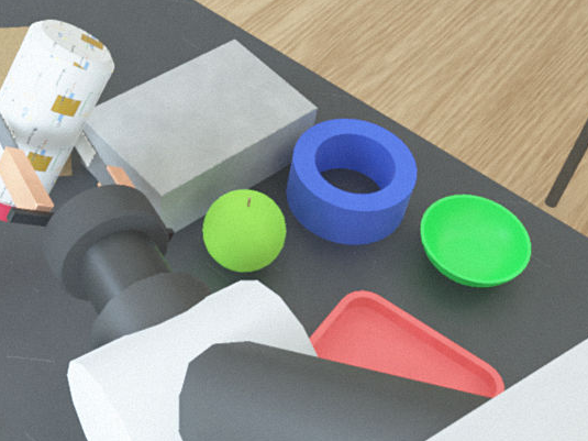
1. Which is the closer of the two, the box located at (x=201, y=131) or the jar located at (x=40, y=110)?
The jar, I think.
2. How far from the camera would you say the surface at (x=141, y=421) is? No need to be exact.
About 0.50 meters.
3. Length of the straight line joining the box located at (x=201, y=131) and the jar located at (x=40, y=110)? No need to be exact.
It comes to 0.18 meters.
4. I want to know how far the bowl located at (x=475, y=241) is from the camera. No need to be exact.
About 0.89 meters from the camera.
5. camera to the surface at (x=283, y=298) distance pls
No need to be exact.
The depth is 0.82 meters.
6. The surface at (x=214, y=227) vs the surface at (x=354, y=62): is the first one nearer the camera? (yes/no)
yes
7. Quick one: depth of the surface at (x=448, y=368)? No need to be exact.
The depth is 0.80 meters.
